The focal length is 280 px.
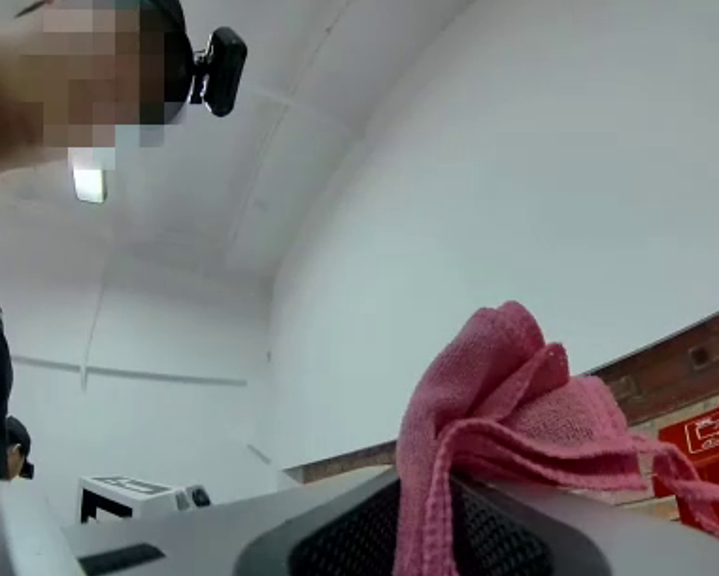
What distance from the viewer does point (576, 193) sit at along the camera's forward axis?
20.07 inches

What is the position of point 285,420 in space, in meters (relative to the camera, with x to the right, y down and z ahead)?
(-0.540, 0.894, 1.875)

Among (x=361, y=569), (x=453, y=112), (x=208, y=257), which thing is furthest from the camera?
(x=208, y=257)

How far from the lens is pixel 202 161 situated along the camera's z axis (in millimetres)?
1804

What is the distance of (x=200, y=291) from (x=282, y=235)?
2.968 ft

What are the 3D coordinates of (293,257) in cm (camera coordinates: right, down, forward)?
(-53.1, -24.4, 234.4)

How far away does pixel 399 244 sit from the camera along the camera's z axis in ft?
3.533

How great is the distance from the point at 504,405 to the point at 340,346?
4.158ft

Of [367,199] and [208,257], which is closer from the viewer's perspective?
[367,199]

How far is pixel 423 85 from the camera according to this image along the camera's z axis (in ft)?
3.956

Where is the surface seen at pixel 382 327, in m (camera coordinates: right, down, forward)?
(0.082, 0.148, 1.060)

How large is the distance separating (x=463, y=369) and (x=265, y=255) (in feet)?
8.637

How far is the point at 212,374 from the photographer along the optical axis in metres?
2.168

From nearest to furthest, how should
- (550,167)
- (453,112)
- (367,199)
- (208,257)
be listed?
(550,167) < (453,112) < (367,199) < (208,257)

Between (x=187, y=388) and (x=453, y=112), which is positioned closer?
(x=453, y=112)

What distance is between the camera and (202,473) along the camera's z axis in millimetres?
1723

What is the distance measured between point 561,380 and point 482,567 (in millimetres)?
78

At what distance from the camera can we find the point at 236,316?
2.543 meters

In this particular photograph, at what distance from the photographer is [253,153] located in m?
1.796

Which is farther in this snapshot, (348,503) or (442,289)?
(442,289)

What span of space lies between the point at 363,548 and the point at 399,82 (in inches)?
72.10

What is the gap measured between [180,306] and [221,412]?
0.948 meters

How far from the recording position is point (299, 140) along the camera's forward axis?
1.730 m
